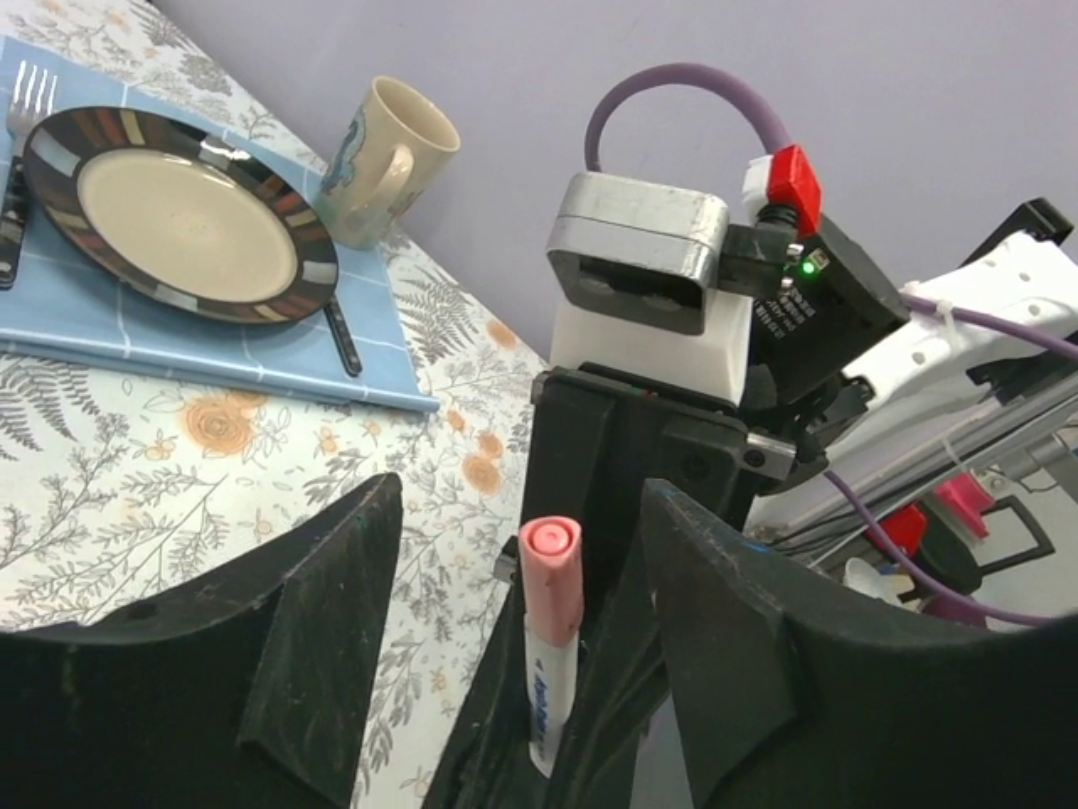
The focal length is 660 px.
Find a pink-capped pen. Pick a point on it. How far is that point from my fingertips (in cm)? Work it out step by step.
Where the fingertips would meet: pixel (519, 490), depth ≈ 14.9 cm
Pink-capped pen: pixel (551, 568), depth ≈ 12.8 cm
Forward = object depth − fingertip depth = 12.8 − 14.9 = -2.1 cm
Right of the fingertips ≈ 0.6 cm
Down from the fingertips ≈ 1.3 cm
Total distance = √(forward² + right² + down²) = √((-2.1)² + 0.6² + 1.3²) = 2.5 cm
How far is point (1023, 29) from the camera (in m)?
0.544
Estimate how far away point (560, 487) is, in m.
0.190
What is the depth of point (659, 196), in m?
0.160
